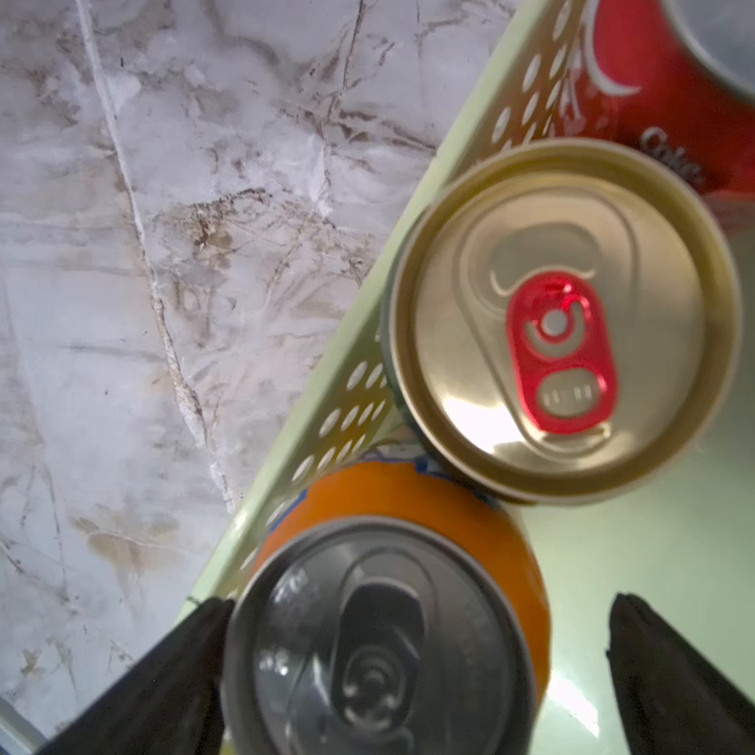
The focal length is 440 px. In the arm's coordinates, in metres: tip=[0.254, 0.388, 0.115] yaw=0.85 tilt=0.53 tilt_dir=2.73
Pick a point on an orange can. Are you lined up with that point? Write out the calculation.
Orange can: at (392, 627)
Spot straight below the gripper: (427, 619)
Offset right in the image ≈ -0.003 m
Offset up in the image ≈ 0.008 m
Image right, in the arm's axes = (cos(yaw), sin(yaw)) = (cos(0.85), sin(0.85)) = (0.660, 0.751)
Image up, in the arm's axes = (-sin(yaw), cos(yaw)) = (-0.751, 0.660)
Move = offset right × image right + offset up × image up = -0.003 × (0.660, 0.751) + 0.008 × (-0.751, 0.660) = (-0.008, 0.003) m
Goal = tip + move = (0.254, 0.388) + (-0.008, 0.003) = (0.246, 0.391) m
Length of the move = √((-0.008)² + 0.003²) = 0.009 m
Lined up (within 0.02 m)? 0.009 < 0.02, so yes
